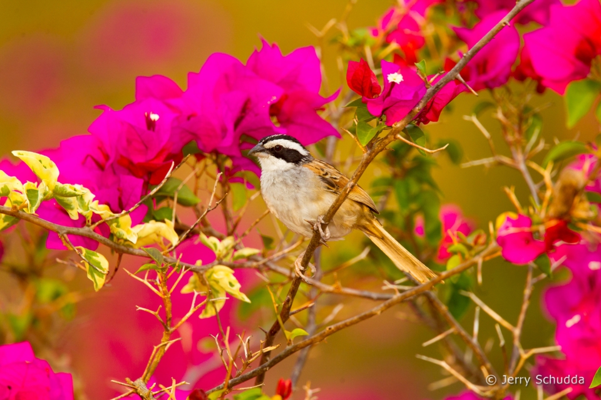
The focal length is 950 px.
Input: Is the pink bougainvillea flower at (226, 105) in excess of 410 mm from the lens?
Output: yes
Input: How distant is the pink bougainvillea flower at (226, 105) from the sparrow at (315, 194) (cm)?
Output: 10.6 cm
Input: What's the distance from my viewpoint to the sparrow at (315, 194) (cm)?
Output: 63.7 cm
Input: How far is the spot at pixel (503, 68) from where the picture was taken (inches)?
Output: 25.5 in
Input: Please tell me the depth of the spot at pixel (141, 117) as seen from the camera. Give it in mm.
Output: 561 mm
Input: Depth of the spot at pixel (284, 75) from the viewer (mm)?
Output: 584 mm
